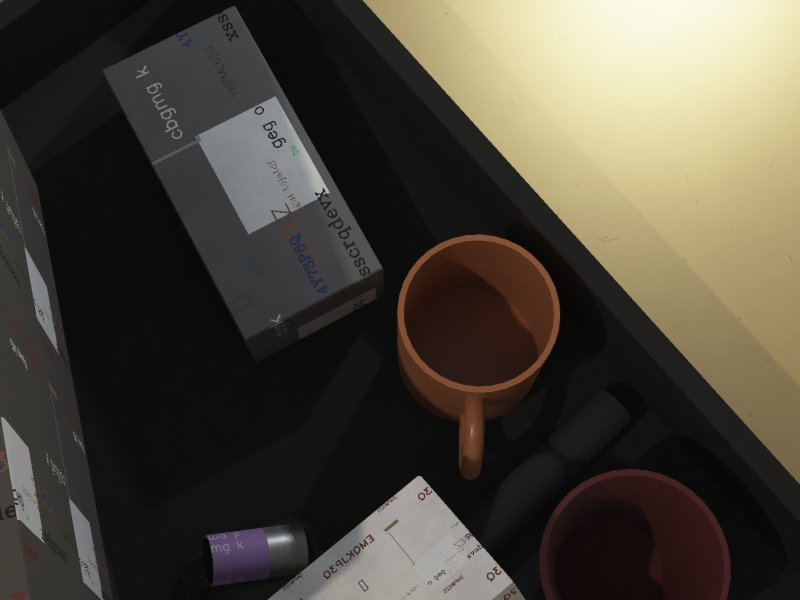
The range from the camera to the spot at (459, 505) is 70.8 centimeters.
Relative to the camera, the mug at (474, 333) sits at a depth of 72.7 centimeters.
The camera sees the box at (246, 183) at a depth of 69.4 centimeters.
